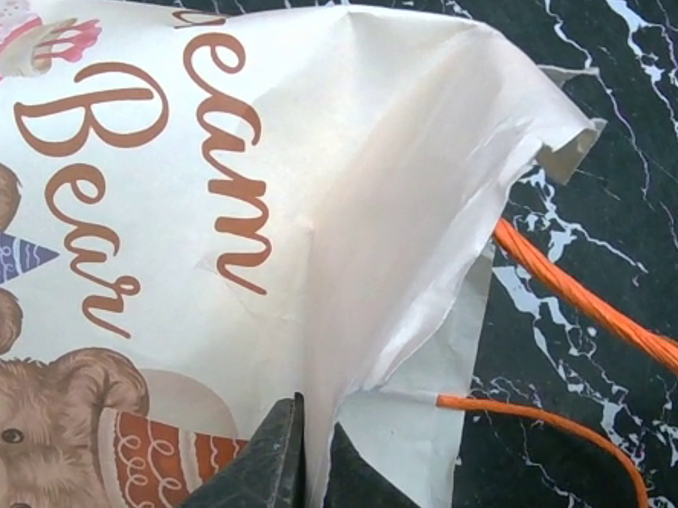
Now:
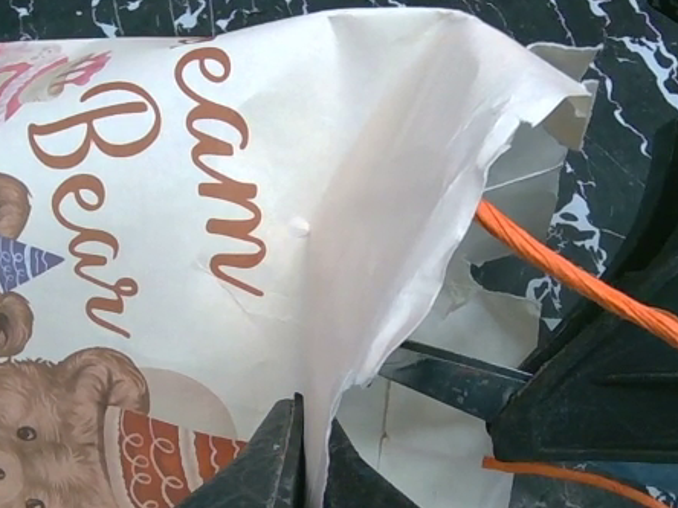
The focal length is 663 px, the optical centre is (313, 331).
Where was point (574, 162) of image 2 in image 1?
hidden
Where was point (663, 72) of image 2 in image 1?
out of view
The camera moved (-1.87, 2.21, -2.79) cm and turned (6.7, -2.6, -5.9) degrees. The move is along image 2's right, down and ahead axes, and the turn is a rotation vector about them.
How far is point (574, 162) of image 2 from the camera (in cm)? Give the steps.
Same point in image 1: hidden, so can't triangulate
Depth ~ 35.8 cm
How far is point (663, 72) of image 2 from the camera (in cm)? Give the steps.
Same point in image 1: out of view, so can't triangulate
Depth ~ 37.9 cm
